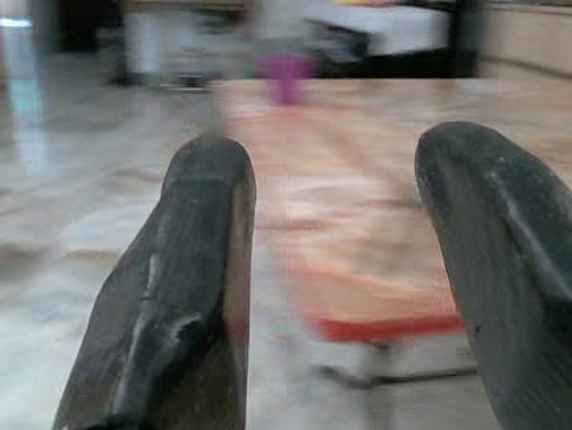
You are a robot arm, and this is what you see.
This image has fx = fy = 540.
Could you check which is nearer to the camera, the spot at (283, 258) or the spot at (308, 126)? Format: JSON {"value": "spot at (283, 258)"}
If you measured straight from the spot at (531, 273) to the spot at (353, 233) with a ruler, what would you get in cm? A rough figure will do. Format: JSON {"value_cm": 41}
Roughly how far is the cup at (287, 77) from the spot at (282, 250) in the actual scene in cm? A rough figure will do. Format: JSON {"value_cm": 53}
